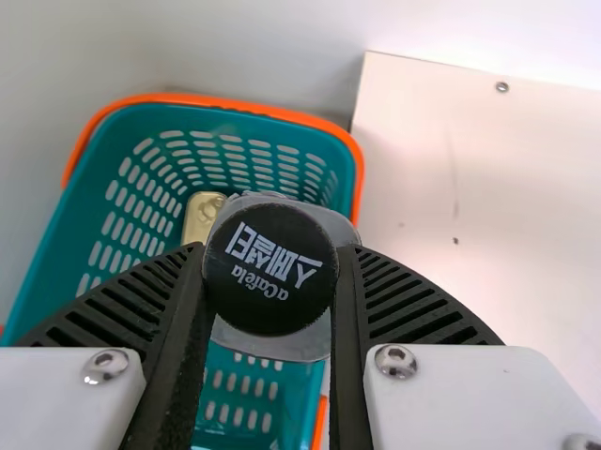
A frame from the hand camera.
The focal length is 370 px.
Input: From this vantage point, how far off is pixel (110, 125)?
Output: The depth of pixel (110, 125) is 35.9 cm.
Input: What's the range from the camera to pixel (222, 145)?
Output: The range from the camera to pixel (222, 145) is 43.7 cm.
Input: Looking at this photo, is pixel (157, 98) farther from the camera than pixel (277, 210)?
Output: yes
Input: depth of pixel (347, 353)
Output: The distance between the lens and pixel (347, 353) is 7.9 cm.
